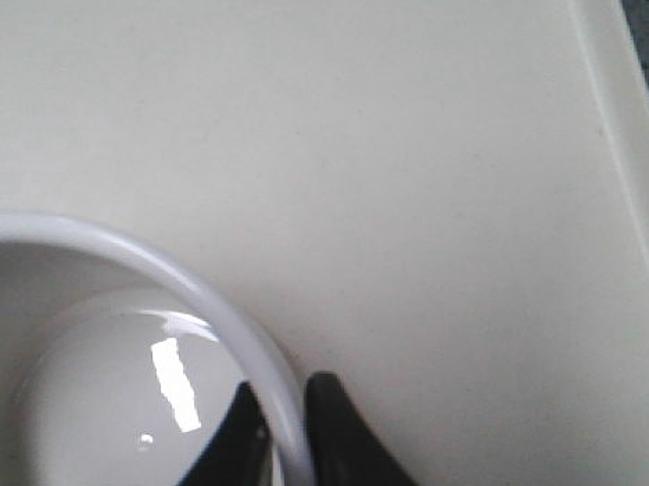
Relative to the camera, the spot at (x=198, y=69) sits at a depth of 202 millimeters.
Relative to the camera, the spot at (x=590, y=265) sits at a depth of 210 millimeters.
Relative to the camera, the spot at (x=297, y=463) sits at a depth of 94 millimeters.
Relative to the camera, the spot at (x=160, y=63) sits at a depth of 201 millimeters.
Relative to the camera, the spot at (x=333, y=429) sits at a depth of 93 millimeters.
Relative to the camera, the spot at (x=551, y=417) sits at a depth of 202 millimeters.
